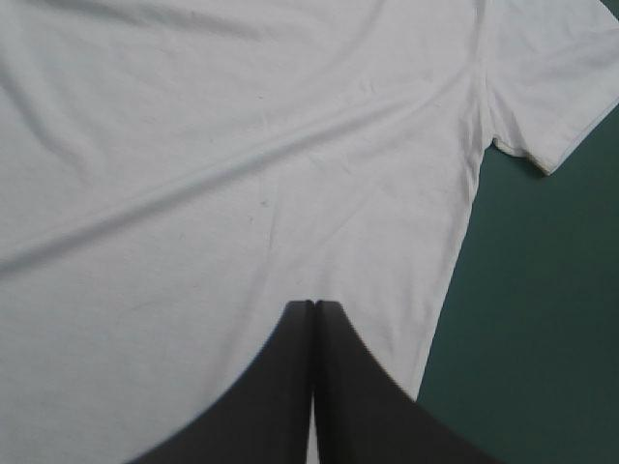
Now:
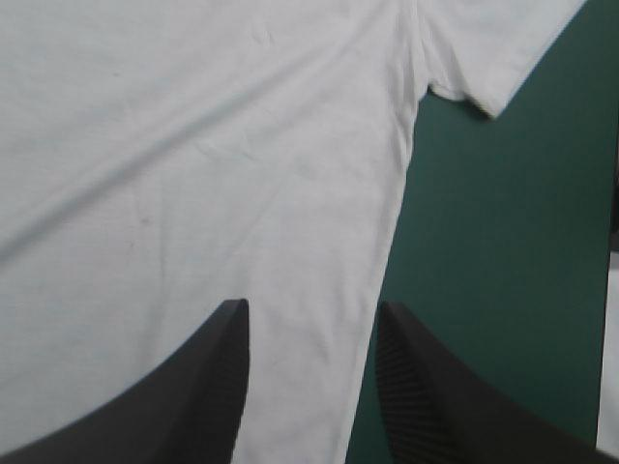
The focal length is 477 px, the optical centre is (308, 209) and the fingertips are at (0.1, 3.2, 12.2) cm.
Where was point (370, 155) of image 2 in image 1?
[442, 186]
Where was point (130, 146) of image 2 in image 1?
[262, 146]
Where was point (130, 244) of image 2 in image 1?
[250, 218]
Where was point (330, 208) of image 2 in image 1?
[406, 222]
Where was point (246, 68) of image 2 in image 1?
[352, 106]
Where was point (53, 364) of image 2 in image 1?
[176, 299]
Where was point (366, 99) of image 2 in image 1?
[441, 142]
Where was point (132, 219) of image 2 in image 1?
[254, 201]
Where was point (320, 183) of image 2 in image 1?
[400, 200]
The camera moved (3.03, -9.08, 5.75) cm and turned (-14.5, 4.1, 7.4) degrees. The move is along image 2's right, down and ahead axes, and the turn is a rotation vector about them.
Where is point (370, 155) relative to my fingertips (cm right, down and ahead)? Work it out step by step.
Same point in image 1: (442, 186)
Lens distortion: small
Without the rotation = (442, 186) rotated by (14.5, -4.1, -7.4) degrees = (399, 47)
Shift in y = 47 − 155 = -108 px
Pixels from centre = 47 − 209 = -162 px
Depth = (focal length × move down − pixels from centre × move ahead) / shift = (477 × (-9.08) − (-162) × 5.75) / (-108) = (-4331.16 − (-931.5)) / (-108) = -3399.66 / (-108) = 31.5 cm
Right of the camera = (x − centre x) × depth / focal length = (370 − 308) × 31.5 / 477 = 4.1 cm
Down from the camera = (y − centre y) × depth / focal length = (155 − 209) × 31.5 / 477 = -3.6 cm
Offset = (right, down, depth) − fingertips = (4.1, -3.6, 31.5) − (0.1, 3.2, 12.2) = (4.0, -6.8, 19.3) cm
Is that point where the fingertips would close? no
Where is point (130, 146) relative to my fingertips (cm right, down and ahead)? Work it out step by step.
Same point in image 1: (262, 146)
Lens distortion: small
Without the rotation = (262, 146) rotated by (14.5, -4.1, -7.4) degrees = (206, 24)
Shift in y = 24 − 146 = -122 px
Pixels from centre = 24 − 209 = -185 px
Depth = (focal length × move down − pixels from centre × move ahead) / shift = (477 × (-9.08) − (-185) × 5.75) / (-122) = (-4331.16 − (-1063.75)) / (-122) = -3267.41 / (-122) = 26.8 cm
Right of the camera = (x − centre x) × depth / focal length = (130 − 308) × 26.8 / 477 = -10.0 cm
Down from the camera = (y − centre y) × depth / focal length = (146 − 209) × 26.8 / 477 = -3.5 cm
Offset = (right, down, depth) − fingertips = (-10.0, -3.5, 26.8) − (0.1, 3.2, 12.2) = (-10.1, -6.7, 14.6) cm
Is that point where the fingertips would close? no
